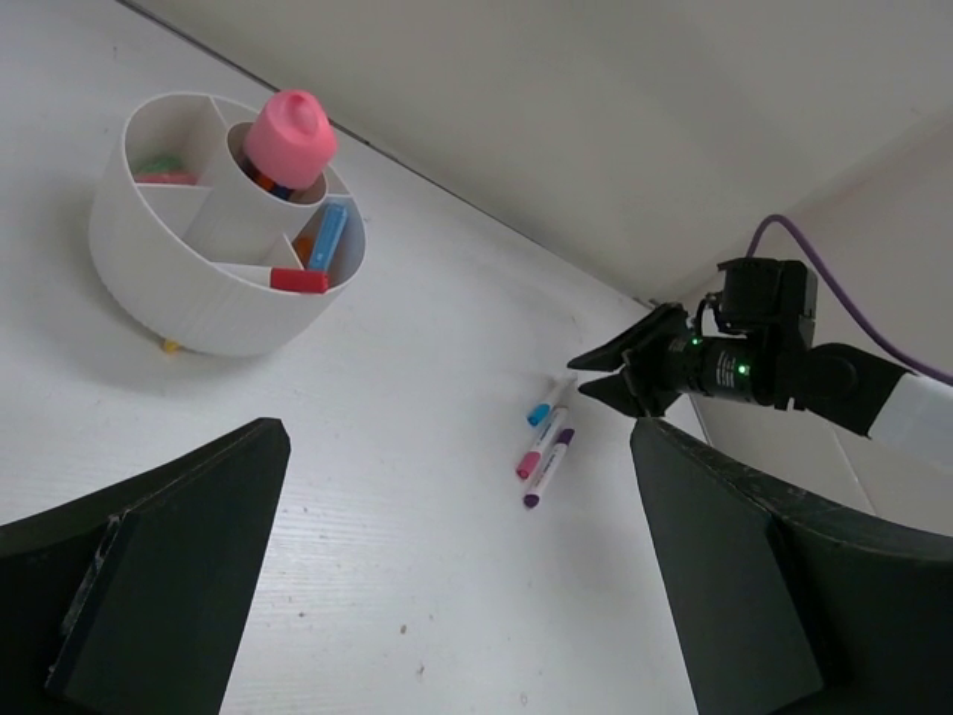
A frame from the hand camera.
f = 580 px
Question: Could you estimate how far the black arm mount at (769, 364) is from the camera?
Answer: 46.2 cm

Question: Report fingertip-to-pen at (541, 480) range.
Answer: 39.0 cm

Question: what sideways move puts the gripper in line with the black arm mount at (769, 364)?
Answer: 23.6 cm to the right

